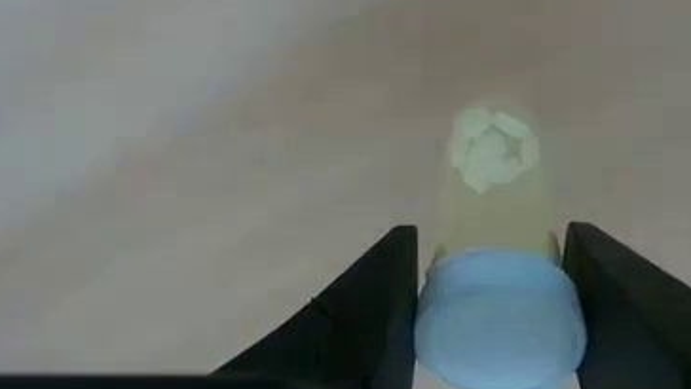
Compared with the surface at 397,241, the surface at 336,183 is farther from the lens by 70 mm.
A string stretched from the surface at 171,67 to the yellow bottle at pixel 496,259 would measure 105 mm.
Of the yellow bottle at pixel 496,259 and the surface at 439,35, the one sitting further away is the surface at 439,35.
